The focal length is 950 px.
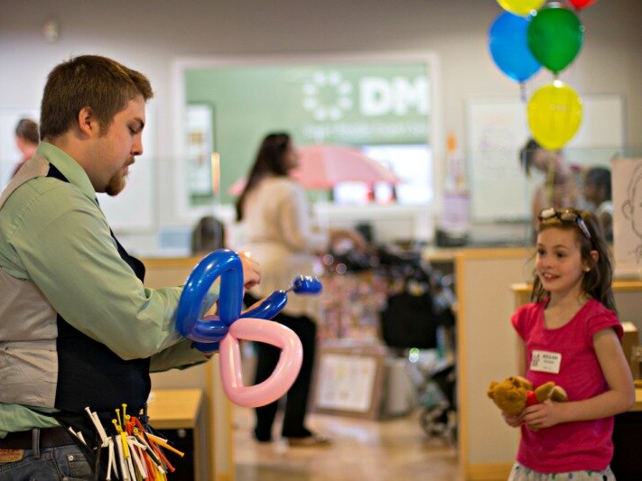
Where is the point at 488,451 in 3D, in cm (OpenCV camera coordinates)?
(75, 95, 425)

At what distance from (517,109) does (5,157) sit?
4.18 m

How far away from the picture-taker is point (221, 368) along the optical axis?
70.7 inches

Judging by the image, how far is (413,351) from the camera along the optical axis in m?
5.96

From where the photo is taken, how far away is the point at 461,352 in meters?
4.25

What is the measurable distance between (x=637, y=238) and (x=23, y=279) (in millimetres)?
2165

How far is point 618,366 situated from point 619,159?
104 cm

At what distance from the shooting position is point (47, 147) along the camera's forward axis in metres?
1.69

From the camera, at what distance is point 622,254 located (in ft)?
10.4

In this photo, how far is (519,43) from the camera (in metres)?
4.55

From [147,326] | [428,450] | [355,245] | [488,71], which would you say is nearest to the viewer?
[147,326]

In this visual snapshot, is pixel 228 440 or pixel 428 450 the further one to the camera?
pixel 428 450

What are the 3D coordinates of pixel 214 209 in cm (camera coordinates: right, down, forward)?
(-44, -13, 391)

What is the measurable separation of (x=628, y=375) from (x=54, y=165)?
5.04 feet

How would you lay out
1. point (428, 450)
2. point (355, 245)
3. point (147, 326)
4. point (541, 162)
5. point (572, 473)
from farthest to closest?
point (355, 245), point (428, 450), point (541, 162), point (572, 473), point (147, 326)

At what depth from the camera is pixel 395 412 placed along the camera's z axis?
18.9 ft

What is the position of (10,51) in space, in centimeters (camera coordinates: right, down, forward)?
(-252, -153, 766)

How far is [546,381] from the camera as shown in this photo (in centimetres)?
250

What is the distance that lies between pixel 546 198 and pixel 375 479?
1.54 m

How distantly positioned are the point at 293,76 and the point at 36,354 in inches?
257

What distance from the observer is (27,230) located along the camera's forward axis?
5.22 feet

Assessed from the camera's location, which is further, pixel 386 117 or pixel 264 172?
pixel 386 117

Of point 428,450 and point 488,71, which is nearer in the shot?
point 428,450
